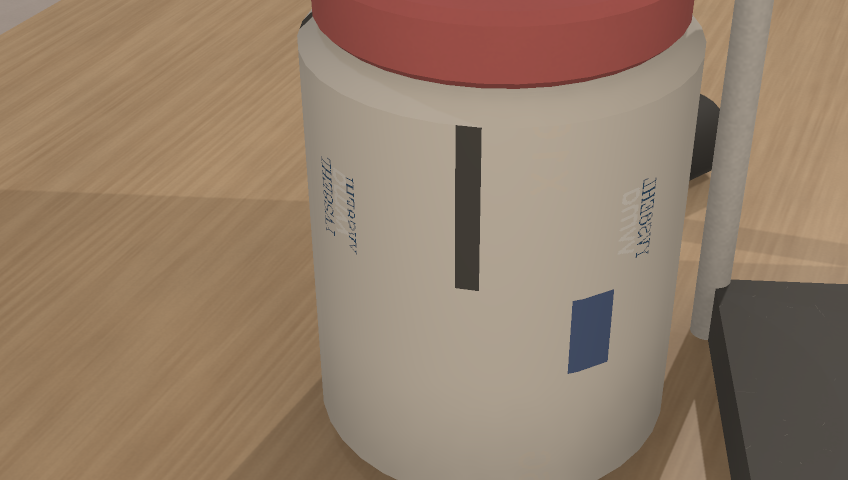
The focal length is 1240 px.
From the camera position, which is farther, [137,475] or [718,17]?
[718,17]

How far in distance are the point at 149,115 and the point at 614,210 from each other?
0.802 feet

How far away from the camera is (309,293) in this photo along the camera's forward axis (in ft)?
1.143

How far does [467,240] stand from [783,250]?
161 millimetres

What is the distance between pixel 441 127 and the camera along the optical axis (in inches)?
8.80

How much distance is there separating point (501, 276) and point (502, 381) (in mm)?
26

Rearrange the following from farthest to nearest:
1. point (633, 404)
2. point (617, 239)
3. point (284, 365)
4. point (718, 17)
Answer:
point (718, 17) > point (284, 365) > point (633, 404) > point (617, 239)

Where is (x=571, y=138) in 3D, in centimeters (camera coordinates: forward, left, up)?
(22.4, -2.7, 1.8)

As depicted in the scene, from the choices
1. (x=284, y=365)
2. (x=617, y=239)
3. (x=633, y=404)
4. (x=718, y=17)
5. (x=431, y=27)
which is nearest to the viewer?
(x=431, y=27)

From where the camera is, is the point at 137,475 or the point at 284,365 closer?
the point at 137,475

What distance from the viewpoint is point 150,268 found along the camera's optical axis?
0.360 metres

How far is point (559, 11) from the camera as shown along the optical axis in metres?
0.215

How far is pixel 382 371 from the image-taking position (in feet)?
0.864

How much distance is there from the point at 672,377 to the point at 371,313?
97mm

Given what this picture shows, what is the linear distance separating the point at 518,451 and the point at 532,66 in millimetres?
89

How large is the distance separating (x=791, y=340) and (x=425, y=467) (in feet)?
0.319

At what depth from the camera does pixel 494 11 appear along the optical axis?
0.215 m

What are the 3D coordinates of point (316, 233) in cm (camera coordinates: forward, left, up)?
(26.7, 2.3, 0.1)

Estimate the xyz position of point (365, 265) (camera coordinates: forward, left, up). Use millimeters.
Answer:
(251, 12, -5)

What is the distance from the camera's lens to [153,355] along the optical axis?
12.84 inches

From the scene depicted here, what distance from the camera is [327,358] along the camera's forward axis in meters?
0.283

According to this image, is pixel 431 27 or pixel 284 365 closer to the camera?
pixel 431 27

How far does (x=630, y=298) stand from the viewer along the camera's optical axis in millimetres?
254
